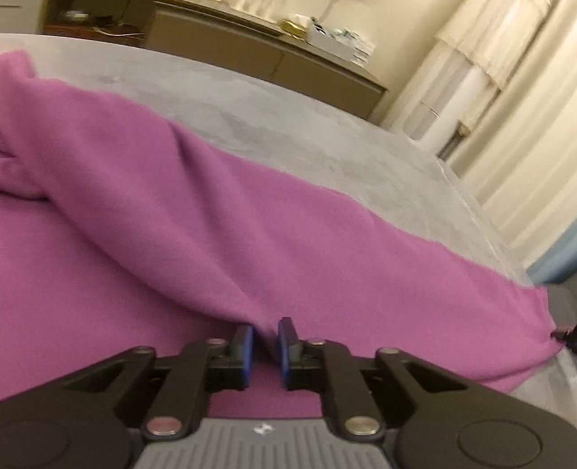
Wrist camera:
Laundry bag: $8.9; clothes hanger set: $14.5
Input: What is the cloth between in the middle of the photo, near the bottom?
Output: The cloth is between the two blue-tipped fingers of the gripper.
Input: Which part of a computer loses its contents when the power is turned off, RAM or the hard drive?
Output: RAM
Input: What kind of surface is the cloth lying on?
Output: A grey tabletop
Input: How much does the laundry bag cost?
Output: $8.9
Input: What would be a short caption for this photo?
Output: Gripper handling purple fabric
Input: How far is point (21, 325) to the long sideboard at (173, 32)? Measure in centimeters.
Output: 130.9 centimetres
